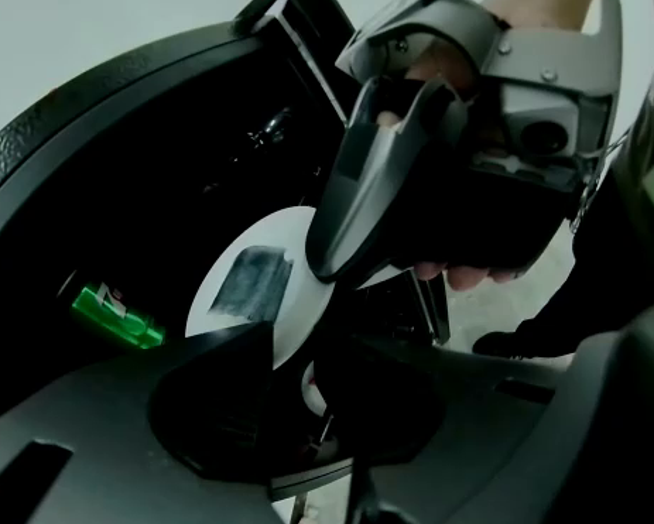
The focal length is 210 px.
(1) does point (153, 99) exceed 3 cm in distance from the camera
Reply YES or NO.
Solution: YES.
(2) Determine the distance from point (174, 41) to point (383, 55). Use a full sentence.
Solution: A straight line from point (174, 41) to point (383, 55) would be 12.6 cm long.
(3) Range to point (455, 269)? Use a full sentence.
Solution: Point (455, 269) lies at roughly 11.3 cm from the camera.
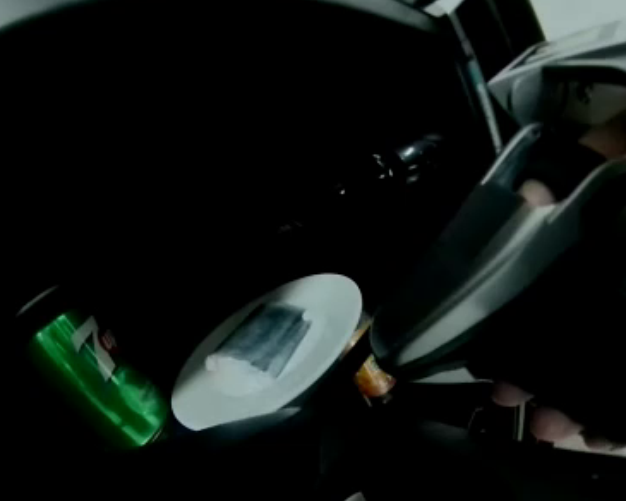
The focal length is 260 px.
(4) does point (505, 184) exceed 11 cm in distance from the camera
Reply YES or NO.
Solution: NO.
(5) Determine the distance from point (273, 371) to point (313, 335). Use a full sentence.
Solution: A straight line from point (273, 371) to point (313, 335) would be 3.4 cm long.
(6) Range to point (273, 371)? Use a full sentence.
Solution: Point (273, 371) lies at roughly 12.8 cm from the camera.
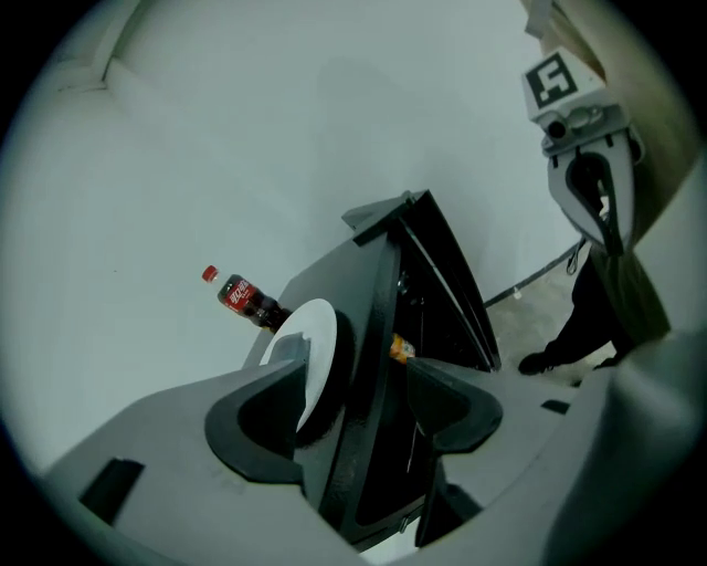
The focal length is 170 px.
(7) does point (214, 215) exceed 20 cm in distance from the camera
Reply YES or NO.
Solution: YES.
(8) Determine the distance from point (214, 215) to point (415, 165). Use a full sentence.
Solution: A straight line from point (214, 215) to point (415, 165) would be 69.9 cm long.
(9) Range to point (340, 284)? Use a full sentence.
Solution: Point (340, 284) lies at roughly 18.6 cm from the camera.
